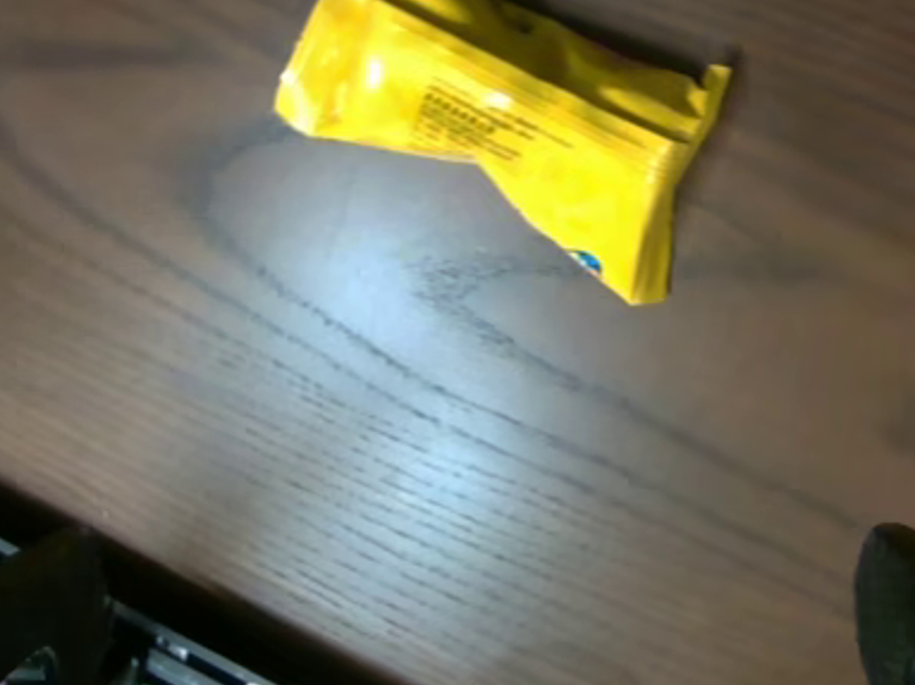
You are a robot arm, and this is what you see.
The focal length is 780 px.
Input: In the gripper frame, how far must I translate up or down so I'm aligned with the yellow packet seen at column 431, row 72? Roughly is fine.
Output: Up: 0.04 m.
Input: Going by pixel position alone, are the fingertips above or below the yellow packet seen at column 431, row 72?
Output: Below.
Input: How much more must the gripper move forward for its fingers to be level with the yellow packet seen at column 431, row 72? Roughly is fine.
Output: About 0.13 m.
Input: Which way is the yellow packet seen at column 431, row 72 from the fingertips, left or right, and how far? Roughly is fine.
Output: Left: 0.01 m.
